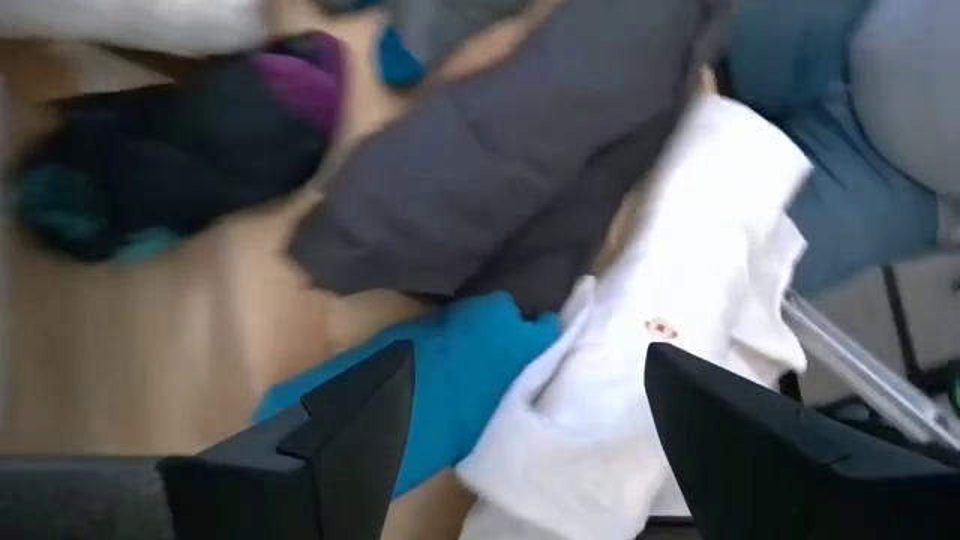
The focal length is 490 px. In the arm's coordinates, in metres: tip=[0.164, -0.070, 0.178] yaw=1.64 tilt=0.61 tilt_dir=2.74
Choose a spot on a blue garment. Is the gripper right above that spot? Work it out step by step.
Blue garment: at (437, 377)
Where the gripper would land: (429, 363)
Error right in the image ~ 0.004 m
Error up in the image ~ -0.006 m
Image right, in the arm's axes = (cos(yaw), sin(yaw)) = (cos(1.64), sin(1.64)) = (-0.069, 0.998)
Image up, in the arm's axes = (-sin(yaw), cos(yaw)) = (-0.998, -0.069)
Move = error right * image right + error up * image up = 0.004 * (-0.069, 0.998) + (-0.006) * (-0.998, -0.069) = (0.006, 0.004) m
New position = tip + move = (0.164, -0.070) + (0.006, 0.004) = (0.170, -0.066) m
Length of the move = sqrt(0.006**2 + 0.004**2) = 0.007 m
Lined up (within 0.02 m)? 0.007 < 0.02, so yes
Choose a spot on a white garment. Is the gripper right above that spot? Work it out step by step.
White garment: at (636, 294)
Where the gripper would land: (429, 363)
Error right in the image ~ 0.109 m
Error up in the image ~ 0.036 m
Image right, in the arm's axes = (cos(yaw), sin(yaw)) = (cos(1.64), sin(1.64)) = (-0.069, 0.998)
Image up, in the arm's axes = (-sin(yaw), cos(yaw)) = (-0.998, -0.069)
Move = error right * image right + error up * image up = 0.109 * (-0.069, 0.998) + 0.036 * (-0.998, -0.069) = (-0.043, 0.106) m
New position = tip + move = (0.164, -0.070) + (-0.043, 0.106) = (0.121, 0.036) m
Length of the move = sqrt((-0.043)**2 + 0.106**2) = 0.114 m
Lined up (within 0.02 m)? 0.114 >= 0.02, so no
